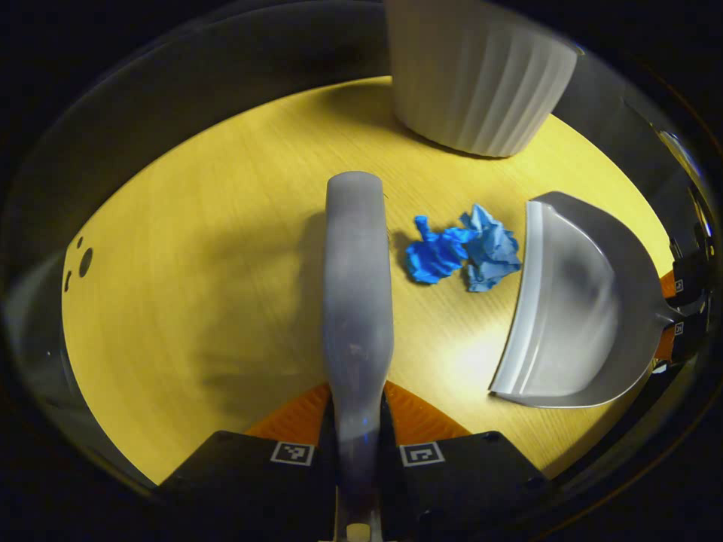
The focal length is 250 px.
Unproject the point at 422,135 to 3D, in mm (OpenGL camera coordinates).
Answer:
(68, 169, -219)

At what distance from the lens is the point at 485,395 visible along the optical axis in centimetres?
14.4

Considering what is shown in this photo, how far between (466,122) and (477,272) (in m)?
0.168

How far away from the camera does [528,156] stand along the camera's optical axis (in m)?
0.219

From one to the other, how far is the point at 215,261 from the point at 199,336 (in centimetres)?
7.4

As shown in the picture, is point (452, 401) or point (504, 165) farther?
point (504, 165)

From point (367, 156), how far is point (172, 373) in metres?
0.295

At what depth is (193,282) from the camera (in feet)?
0.570

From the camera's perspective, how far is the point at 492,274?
15.0cm

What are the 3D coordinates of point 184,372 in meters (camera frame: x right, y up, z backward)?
(-0.151, -0.098, -0.148)

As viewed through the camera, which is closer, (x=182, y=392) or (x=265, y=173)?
(x=182, y=392)

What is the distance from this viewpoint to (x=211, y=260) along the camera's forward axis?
0.591 ft

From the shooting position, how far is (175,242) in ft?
0.607

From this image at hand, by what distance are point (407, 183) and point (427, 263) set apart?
0.309ft

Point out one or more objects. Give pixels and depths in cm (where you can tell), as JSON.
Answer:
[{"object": "bin", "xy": [477, 75]}, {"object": "table", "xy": [193, 286], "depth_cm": 17.3}, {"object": "broom", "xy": [356, 301]}]

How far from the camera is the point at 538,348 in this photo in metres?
0.152

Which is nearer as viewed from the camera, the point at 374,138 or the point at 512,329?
the point at 512,329

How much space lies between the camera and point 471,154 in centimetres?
21.5
